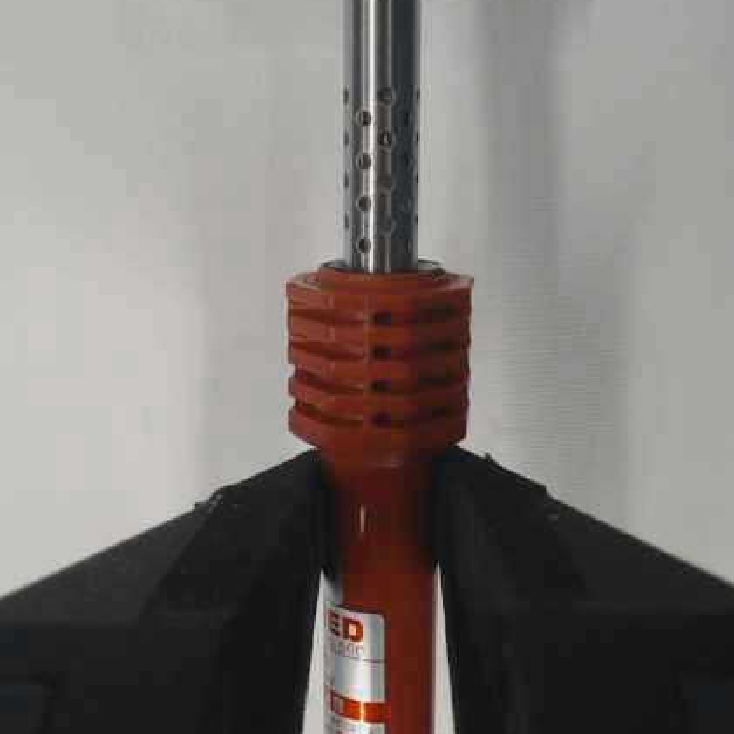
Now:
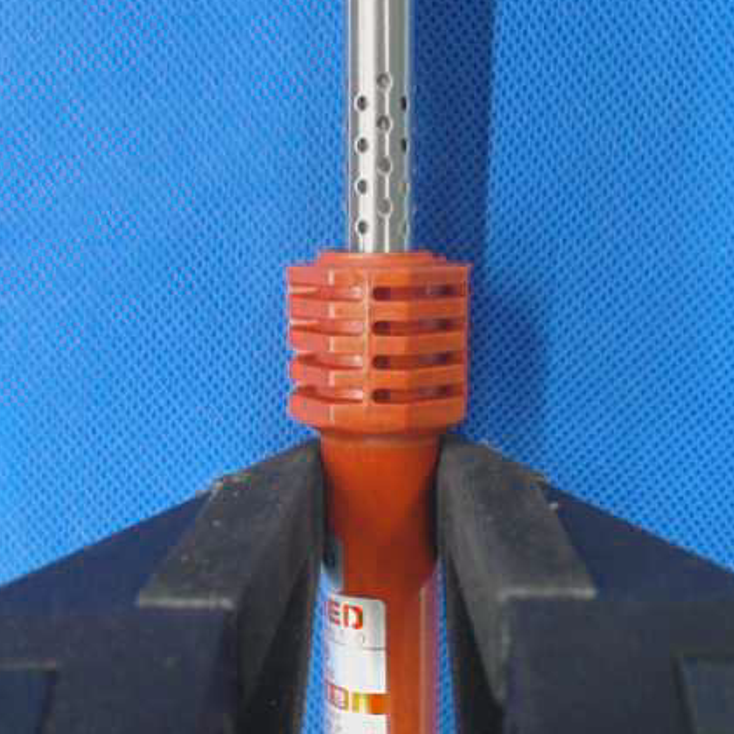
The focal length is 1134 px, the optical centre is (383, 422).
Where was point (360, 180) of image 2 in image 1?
moved
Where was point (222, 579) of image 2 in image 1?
on the gripper
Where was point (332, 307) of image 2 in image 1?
moved
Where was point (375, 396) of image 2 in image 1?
moved
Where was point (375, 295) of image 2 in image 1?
moved
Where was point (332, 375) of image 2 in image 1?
moved
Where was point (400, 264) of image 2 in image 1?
moved
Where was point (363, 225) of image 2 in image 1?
moved
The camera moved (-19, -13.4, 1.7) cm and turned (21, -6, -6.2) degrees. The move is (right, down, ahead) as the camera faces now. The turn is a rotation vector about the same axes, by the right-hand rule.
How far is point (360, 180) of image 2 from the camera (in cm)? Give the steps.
Match in image 1: it moved, so can't triangulate
Depth ≈ 14.9 cm
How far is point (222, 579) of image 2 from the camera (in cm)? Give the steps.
Match in image 1: it moves with the camera, so can't triangulate
Depth ≈ 9.5 cm
